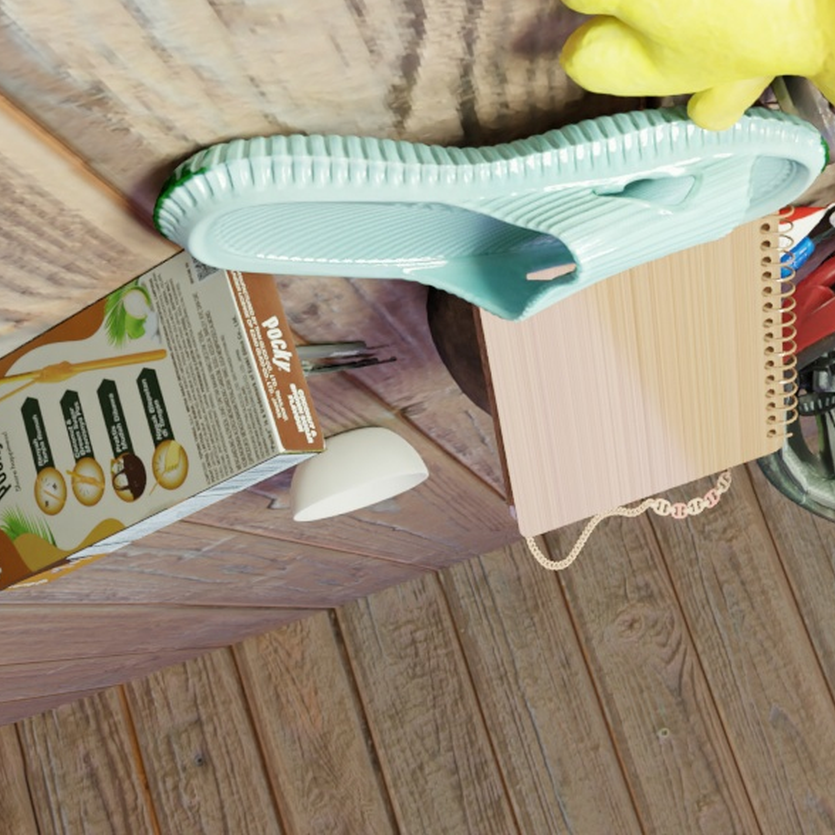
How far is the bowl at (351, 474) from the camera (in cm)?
106.5
